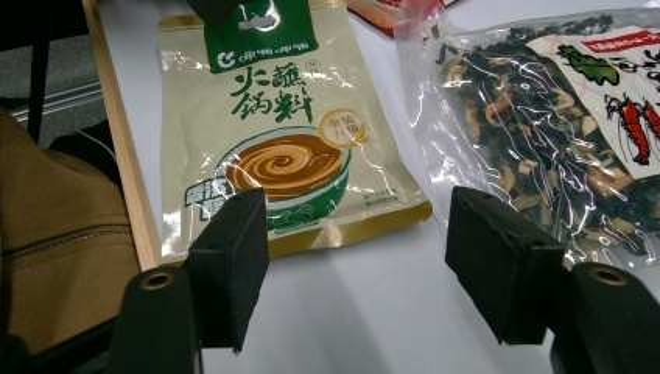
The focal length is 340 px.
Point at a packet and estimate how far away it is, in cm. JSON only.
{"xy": [276, 123], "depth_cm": 18.7}
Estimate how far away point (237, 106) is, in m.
0.198
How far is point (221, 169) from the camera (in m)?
0.178
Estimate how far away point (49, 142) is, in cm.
100.4
